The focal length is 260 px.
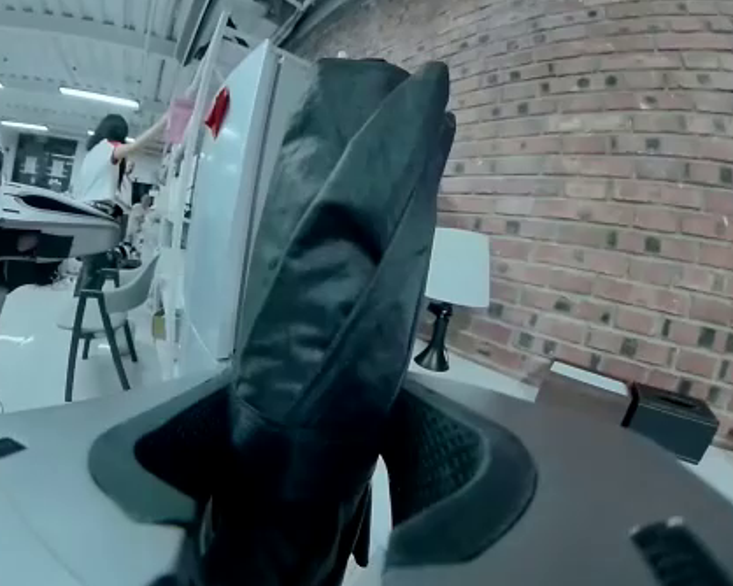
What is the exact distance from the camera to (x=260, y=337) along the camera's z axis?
69 mm

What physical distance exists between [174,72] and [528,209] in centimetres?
400.8

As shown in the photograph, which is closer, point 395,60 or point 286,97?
point 286,97

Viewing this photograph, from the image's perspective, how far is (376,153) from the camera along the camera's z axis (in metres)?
0.063

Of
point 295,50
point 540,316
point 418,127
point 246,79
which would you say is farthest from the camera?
point 295,50

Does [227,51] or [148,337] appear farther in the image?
[148,337]

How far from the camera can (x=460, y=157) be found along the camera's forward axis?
2.519 feet

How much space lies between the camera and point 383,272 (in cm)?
6.9

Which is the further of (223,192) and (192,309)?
(192,309)

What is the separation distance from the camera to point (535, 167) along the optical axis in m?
0.628

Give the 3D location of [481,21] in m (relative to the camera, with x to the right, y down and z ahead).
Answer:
(0.456, -0.883, 0.615)

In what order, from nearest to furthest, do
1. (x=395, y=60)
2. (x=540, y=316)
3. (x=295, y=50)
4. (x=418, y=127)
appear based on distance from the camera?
(x=418, y=127) < (x=540, y=316) < (x=395, y=60) < (x=295, y=50)

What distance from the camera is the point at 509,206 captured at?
692mm

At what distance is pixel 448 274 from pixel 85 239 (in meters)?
0.625

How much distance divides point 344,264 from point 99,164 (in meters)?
2.044

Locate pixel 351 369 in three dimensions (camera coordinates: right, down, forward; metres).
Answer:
(-0.004, 0.020, 0.071)

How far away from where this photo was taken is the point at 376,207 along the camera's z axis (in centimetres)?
6.4

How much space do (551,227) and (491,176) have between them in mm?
220

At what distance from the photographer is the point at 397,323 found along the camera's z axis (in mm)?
74

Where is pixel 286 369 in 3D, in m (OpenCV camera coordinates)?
(-0.021, 0.021, 0.068)

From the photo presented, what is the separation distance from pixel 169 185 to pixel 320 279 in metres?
1.976

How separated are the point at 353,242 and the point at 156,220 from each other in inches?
94.16

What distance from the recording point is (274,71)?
0.478m
